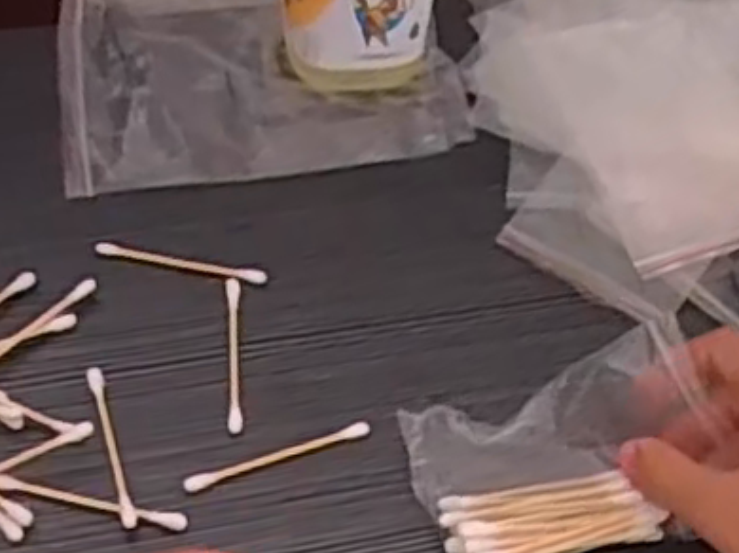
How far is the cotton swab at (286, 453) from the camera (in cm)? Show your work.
Opposite edges: (182, 488), (370, 425)
Real span ≈ 7.0 cm
Span in pixels = √((370 - 182)² + (488 - 425)²) = 198 px
Focal length ≈ 1150 px
Depth = focal length × real span / span in pixels = 1150 × 7.0 / 198 = 40.7 cm
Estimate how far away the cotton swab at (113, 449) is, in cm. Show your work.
Opposite edges: (92, 367), (131, 530)
Real span ≈ 5.9 cm
Span in pixels = √((131 - 92)² + (530 - 367)²) = 168 px
Depth = focal length × real span / span in pixels = 1150 × 5.9 / 168 = 40.4 cm
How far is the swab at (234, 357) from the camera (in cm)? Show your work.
Opposite edges: (232, 278), (235, 435)
Real span ≈ 6.0 cm
Span in pixels = √((235 - 232)² + (435 - 278)²) = 157 px
Depth = focal length × real span / span in pixels = 1150 × 6.0 / 157 = 43.9 cm
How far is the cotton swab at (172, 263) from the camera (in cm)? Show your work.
Opposite edges: (94, 247), (267, 279)
Real span ≈ 7.0 cm
Span in pixels = √((267 - 94)² + (279 - 247)²) = 176 px
Depth = focal length × real span / span in pixels = 1150 × 7.0 / 176 = 45.7 cm
